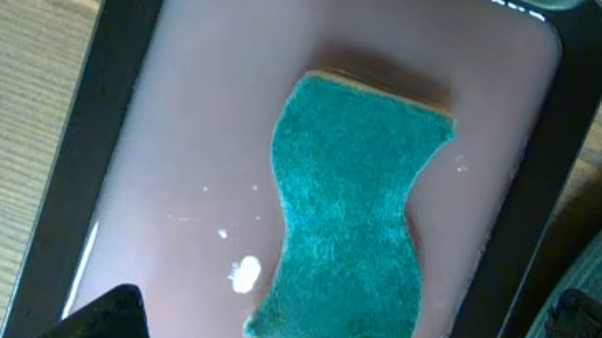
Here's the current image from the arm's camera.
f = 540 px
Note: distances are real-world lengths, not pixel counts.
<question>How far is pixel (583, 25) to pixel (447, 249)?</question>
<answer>11.3 centimeters</answer>
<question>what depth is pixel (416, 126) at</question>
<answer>20.7 centimeters</answer>
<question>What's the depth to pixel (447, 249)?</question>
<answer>24.4 centimeters</answer>
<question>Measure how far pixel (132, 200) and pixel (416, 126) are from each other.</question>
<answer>13.4 centimeters</answer>
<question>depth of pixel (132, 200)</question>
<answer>25.5 centimeters</answer>
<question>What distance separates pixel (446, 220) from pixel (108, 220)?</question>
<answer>15.5 centimeters</answer>
